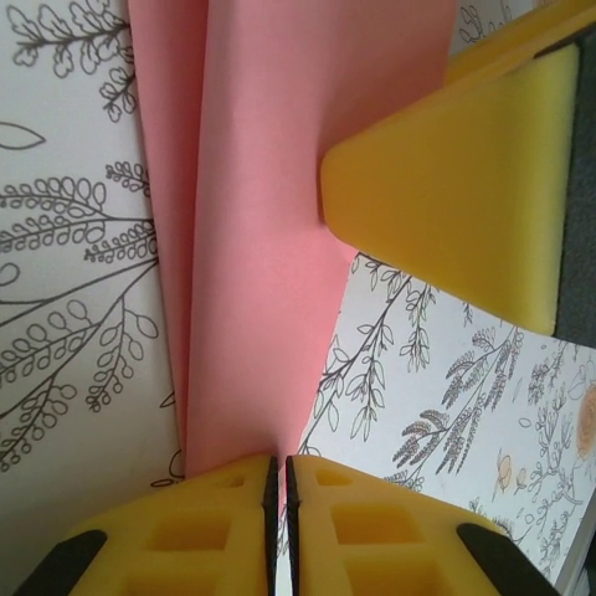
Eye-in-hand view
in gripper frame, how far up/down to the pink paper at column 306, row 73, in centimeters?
Shift 7.1 cm up.
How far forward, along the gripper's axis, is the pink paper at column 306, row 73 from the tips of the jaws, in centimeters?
1.8 cm more.
